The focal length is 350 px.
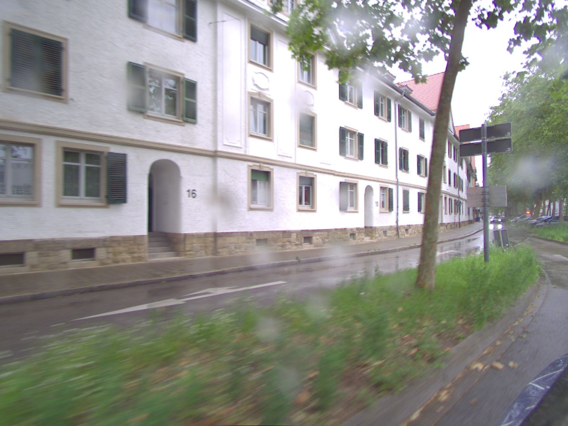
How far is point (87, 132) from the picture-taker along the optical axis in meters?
10.0

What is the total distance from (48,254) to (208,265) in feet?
14.7

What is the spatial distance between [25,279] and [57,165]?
3159 mm

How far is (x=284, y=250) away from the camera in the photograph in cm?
1547

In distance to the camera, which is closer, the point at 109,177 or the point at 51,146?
the point at 51,146

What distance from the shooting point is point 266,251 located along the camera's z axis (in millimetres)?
14679

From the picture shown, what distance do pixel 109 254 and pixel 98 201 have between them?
63.0 inches

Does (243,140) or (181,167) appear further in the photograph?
(243,140)

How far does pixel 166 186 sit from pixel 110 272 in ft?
15.1

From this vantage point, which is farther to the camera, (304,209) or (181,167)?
(304,209)

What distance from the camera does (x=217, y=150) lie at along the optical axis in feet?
43.3

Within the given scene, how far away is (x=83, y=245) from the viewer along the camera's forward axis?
32.7 feet

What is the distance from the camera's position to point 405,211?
2645cm

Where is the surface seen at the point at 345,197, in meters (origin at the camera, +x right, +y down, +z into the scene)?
(3.39, -0.85, 19.80)

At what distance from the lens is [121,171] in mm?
10704

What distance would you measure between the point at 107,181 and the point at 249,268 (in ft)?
16.6

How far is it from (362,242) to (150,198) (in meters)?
12.1

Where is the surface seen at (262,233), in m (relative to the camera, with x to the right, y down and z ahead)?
(-0.91, 0.84, 14.87)

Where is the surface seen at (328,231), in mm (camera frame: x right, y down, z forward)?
(2295, 940, 18415)

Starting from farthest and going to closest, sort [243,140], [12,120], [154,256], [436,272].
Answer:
[243,140] > [154,256] > [12,120] > [436,272]

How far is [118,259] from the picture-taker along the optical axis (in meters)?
10.7

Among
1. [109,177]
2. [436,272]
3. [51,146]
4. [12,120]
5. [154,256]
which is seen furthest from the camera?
[154,256]

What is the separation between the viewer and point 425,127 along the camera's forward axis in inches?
1200
